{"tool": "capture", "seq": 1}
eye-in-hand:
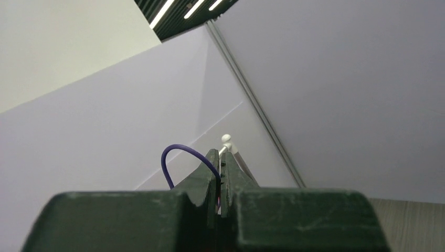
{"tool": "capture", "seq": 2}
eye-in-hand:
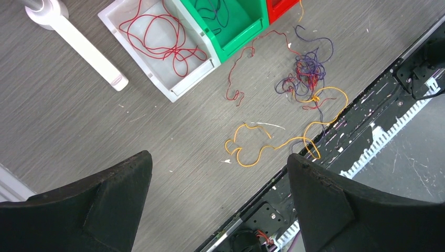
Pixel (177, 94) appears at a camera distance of 42.8 centimetres.
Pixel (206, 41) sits 38.5 centimetres from the camera.
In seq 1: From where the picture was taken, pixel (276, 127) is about 106.0 centimetres away.
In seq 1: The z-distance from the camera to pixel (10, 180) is 52.2 centimetres.
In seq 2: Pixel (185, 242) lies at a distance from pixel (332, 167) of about 37.4 centimetres.
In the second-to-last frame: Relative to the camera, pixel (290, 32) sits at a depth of 78.6 centimetres.
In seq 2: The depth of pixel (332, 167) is 52.2 centimetres.
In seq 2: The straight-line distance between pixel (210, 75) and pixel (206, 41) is 9.1 centimetres.
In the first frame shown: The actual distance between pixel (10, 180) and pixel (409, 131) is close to 111.1 centimetres.
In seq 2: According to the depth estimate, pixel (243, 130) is 48.9 centimetres from the camera.
